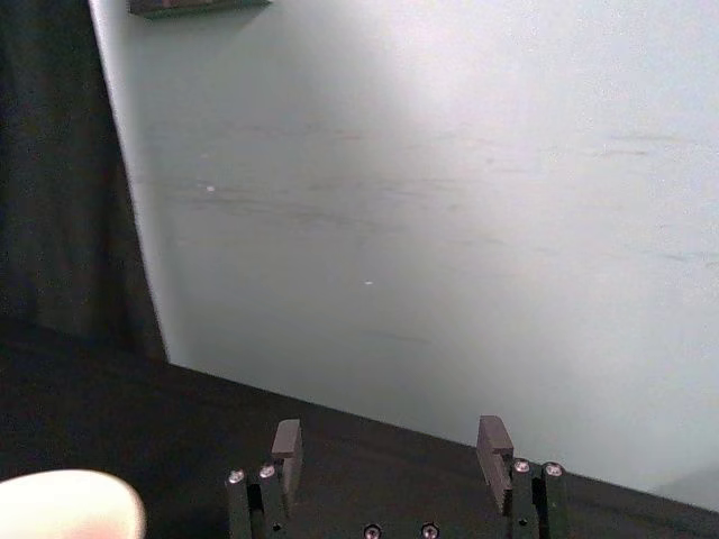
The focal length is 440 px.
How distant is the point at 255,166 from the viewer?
0.777m

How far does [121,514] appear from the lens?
0.259 metres

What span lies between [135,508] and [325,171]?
0.566 metres

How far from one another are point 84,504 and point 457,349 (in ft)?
1.842

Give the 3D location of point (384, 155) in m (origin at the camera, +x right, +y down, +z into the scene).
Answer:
(0.040, -0.177, 0.681)

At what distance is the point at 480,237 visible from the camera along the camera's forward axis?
659mm

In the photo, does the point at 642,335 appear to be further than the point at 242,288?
No

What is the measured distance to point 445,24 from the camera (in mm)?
602

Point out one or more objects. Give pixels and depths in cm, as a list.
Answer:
- dark curtain (56, 192): 80.3 cm

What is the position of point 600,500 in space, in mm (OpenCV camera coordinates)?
(195, 186, 353)

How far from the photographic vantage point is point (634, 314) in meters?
0.607

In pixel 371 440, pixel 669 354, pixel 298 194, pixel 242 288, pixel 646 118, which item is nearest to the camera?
pixel 371 440

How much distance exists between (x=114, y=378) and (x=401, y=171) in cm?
48.0

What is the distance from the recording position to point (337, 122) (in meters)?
0.698

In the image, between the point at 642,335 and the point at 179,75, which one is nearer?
the point at 642,335

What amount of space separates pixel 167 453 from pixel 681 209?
649 millimetres

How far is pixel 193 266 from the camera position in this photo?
89.7 cm

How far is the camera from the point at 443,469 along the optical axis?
382 millimetres
